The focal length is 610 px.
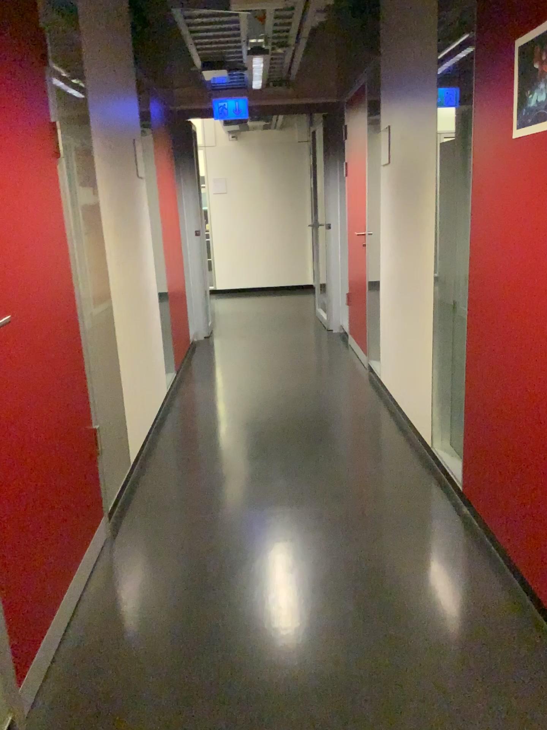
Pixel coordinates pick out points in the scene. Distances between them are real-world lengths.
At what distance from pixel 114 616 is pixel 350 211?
3.79 metres

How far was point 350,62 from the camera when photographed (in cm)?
431

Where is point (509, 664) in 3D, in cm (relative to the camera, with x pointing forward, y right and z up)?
(173, 68, -87)

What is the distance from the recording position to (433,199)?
2.88 m

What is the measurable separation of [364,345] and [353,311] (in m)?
0.37

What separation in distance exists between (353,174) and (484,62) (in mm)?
2875

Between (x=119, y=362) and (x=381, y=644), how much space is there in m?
1.70

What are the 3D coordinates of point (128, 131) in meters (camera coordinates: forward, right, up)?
(3.41, -0.81, 1.27)

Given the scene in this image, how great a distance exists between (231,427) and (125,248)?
122cm

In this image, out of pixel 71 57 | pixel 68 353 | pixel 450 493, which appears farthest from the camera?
pixel 450 493

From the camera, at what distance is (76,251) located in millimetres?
2359

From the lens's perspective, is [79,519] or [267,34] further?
[267,34]

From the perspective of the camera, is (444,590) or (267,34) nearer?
(444,590)

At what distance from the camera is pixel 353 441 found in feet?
11.0

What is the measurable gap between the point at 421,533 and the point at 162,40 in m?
3.81

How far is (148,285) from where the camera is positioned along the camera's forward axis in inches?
151

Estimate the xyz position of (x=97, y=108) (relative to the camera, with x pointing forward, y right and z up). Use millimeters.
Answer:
(2764, -799, 1131)

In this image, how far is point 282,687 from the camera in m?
1.68

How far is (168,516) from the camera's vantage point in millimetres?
2648

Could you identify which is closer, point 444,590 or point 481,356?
point 444,590

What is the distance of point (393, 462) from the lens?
10.0ft

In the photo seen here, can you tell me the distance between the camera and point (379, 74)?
145 inches

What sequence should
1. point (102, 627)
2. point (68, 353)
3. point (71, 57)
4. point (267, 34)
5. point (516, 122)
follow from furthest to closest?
1. point (267, 34)
2. point (71, 57)
3. point (68, 353)
4. point (102, 627)
5. point (516, 122)
